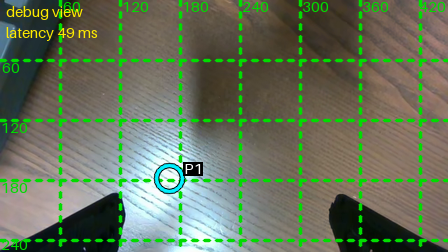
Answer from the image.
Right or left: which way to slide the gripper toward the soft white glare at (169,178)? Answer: left
